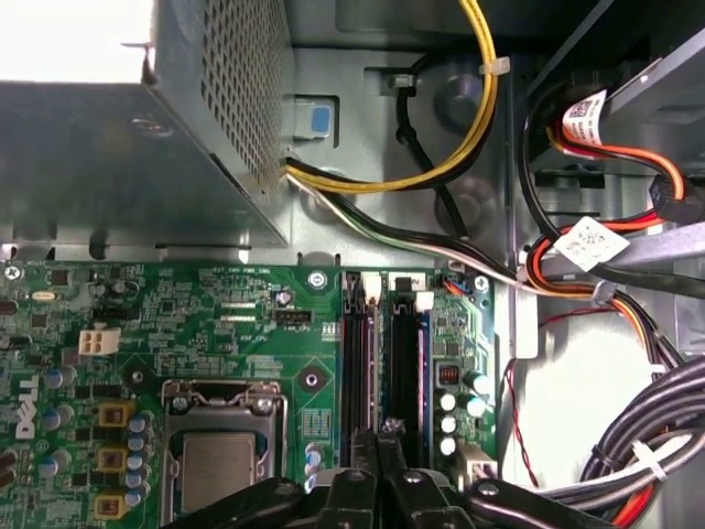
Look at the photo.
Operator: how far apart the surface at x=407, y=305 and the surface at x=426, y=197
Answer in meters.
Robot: 0.057 meters
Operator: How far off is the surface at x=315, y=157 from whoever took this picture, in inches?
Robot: 8.3 inches
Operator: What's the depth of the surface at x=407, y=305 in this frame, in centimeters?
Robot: 18.4 centimeters
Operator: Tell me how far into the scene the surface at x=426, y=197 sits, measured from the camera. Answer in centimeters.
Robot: 20.8 centimeters
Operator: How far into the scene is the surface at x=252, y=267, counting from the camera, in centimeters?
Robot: 19.4 centimeters
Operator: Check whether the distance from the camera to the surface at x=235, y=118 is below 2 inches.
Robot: No
